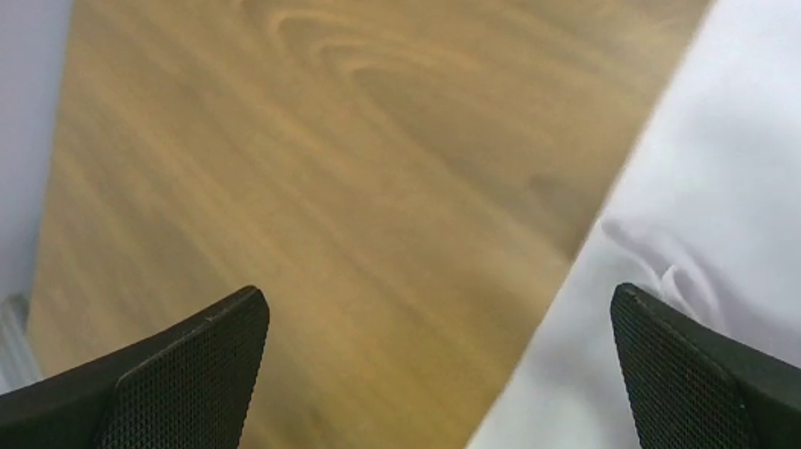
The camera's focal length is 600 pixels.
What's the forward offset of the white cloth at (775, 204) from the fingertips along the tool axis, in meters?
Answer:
0.015 m
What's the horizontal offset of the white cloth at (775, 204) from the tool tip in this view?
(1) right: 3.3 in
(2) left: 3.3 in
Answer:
1
